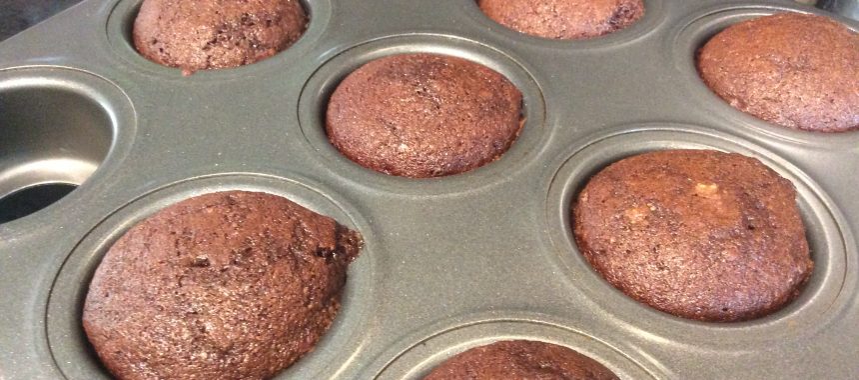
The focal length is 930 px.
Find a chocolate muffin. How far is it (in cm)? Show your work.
Position in the image: (695, 234)
Endpoints: (573, 206), (811, 262)
Size in pixels = √((811 - 573)² + (262 - 206)²) = 244 px
Actual size ≈ 6.4 cm
Distance from the camera = focal length × actual size / size in pixels = 930 × 6.4 / 244 = 24.4 cm
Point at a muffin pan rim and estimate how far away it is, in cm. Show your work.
Position in the image: (686, 326)
Endpoints: (551, 188), (854, 296)
Size in pixels = √((854 - 551)² + (296 - 188)²) = 322 px
Actual size ≈ 8.3 cm
Distance from the camera = focal length × actual size / size in pixels = 930 × 8.3 / 322 = 24.0 cm
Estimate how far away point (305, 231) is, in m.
0.238
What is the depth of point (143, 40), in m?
0.305
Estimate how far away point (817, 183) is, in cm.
26.1
